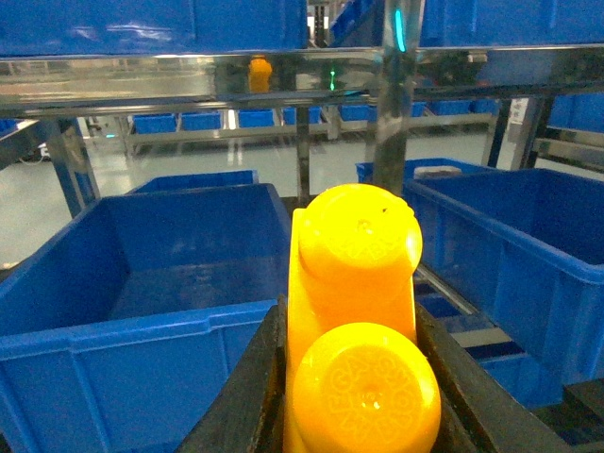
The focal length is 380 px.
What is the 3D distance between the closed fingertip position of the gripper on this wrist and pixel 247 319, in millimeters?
281

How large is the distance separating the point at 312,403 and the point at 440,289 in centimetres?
77.2

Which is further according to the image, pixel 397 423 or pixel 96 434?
pixel 96 434

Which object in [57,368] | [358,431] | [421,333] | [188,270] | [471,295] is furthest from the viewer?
[188,270]

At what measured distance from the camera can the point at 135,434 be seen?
1.322 feet

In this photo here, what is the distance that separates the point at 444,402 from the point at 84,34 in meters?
0.487

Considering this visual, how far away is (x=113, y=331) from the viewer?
0.345m

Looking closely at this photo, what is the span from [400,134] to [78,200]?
1.067 m

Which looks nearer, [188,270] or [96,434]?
[96,434]

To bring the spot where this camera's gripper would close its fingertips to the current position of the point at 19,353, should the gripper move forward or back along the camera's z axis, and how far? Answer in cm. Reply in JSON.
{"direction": "forward", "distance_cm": 24.3}

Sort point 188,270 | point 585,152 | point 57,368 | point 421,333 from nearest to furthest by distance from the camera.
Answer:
point 421,333 → point 57,368 → point 188,270 → point 585,152

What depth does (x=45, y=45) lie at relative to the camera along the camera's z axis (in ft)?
1.300

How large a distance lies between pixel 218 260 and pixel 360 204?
79.3cm

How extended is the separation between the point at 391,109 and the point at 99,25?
1.061 ft

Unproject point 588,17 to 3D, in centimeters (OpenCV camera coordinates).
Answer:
(34.4, -27.0, 46.6)

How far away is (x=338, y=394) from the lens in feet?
0.210

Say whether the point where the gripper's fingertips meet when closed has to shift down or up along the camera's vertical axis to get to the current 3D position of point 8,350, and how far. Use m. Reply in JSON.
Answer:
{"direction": "down", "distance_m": 0.082}

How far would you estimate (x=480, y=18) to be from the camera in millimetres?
449

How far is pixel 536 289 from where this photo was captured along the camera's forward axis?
49.9 centimetres

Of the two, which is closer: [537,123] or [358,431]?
[358,431]

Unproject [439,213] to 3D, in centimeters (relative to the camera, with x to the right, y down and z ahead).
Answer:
(25.1, -4.2, 73.9)

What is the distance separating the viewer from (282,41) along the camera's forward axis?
1.474 ft

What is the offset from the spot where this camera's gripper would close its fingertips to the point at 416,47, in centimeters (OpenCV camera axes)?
(10.2, -21.8, 29.2)

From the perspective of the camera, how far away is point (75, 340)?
34.1 centimetres

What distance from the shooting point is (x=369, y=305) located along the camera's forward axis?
0.078m

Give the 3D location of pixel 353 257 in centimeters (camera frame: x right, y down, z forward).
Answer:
(0.8, 0.4, 7.0)

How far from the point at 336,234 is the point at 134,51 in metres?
0.442
